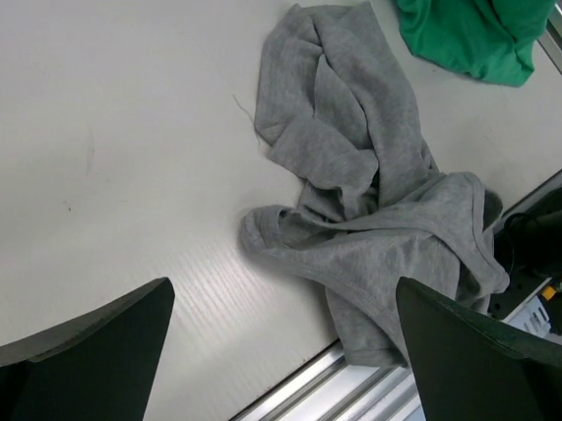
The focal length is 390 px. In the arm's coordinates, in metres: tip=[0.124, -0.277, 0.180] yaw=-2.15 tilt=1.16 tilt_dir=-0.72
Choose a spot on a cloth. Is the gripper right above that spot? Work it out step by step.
Cloth: at (483, 39)
Where the gripper would land: (222, 314)
Offset right in the picture ≈ 0.284 m
Offset up in the picture ≈ 0.315 m
Picture right, in the arm's axes = (cos(yaw), sin(yaw)) = (cos(-2.15), sin(-2.15)) = (-0.547, -0.837)
Picture up, in the arm's axes = (-sin(yaw), cos(yaw)) = (0.837, -0.547)
Move = offset right × picture right + offset up × picture up = 0.284 × (-0.547, -0.837) + 0.315 × (0.837, -0.547) = (0.108, -0.410) m
Goal = tip + move = (0.124, -0.277) + (0.108, -0.410) = (0.232, -0.687) m
Length of the move = √(0.108² + (-0.410)²) = 0.424 m
Lined up (within 0.02 m)? 0.424 ≥ 0.02, so no
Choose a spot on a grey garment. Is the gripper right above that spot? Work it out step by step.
Grey garment: at (378, 218)
Where the gripper would land: (222, 314)
Offset right in the picture ≈ 0.120 m
Offset up in the picture ≈ 0.077 m
Picture right, in the arm's axes = (cos(yaw), sin(yaw)) = (cos(-2.15), sin(-2.15)) = (-0.547, -0.837)
Picture up, in the arm's axes = (-sin(yaw), cos(yaw)) = (0.837, -0.547)
Move = offset right × picture right + offset up × picture up = 0.120 × (-0.547, -0.837) + 0.077 × (0.837, -0.547) = (-0.001, -0.143) m
Goal = tip + move = (0.124, -0.277) + (-0.001, -0.143) = (0.123, -0.420) m
Length of the move = √((-0.001)² + (-0.143)²) = 0.143 m
Lined up (within 0.02 m)? 0.143 ≥ 0.02, so no
